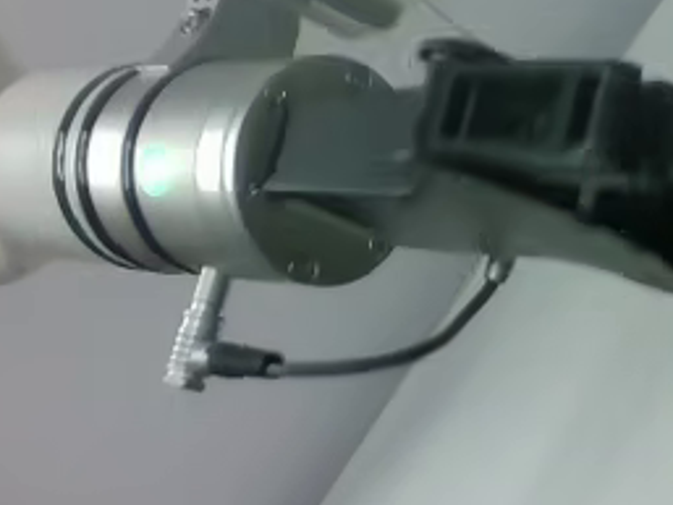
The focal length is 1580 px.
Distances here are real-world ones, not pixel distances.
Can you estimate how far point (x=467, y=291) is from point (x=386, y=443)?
~4.5 inches.
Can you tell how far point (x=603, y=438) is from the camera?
~25.0 inches.
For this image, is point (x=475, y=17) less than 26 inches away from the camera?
No.
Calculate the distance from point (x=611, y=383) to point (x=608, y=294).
~2.7 inches.
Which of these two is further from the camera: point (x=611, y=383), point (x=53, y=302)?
Point (x=53, y=302).
